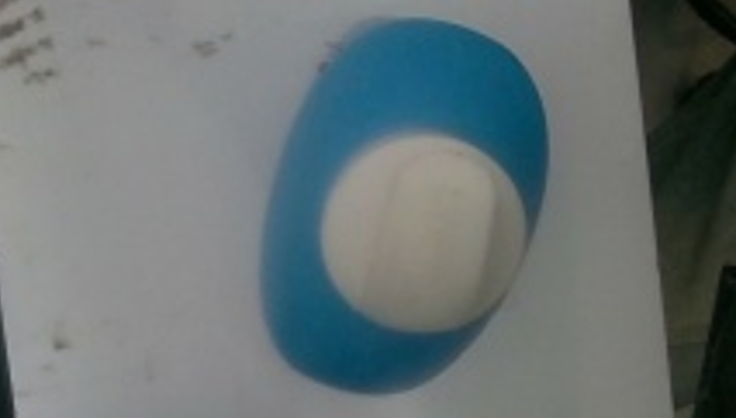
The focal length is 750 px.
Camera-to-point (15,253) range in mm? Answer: 309 mm
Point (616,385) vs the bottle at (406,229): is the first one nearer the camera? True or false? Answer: False
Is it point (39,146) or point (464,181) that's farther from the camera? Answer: Point (39,146)
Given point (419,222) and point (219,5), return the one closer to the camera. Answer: Point (419,222)
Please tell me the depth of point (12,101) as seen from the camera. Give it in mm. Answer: 295 mm
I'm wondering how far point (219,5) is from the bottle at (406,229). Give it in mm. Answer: 207 mm
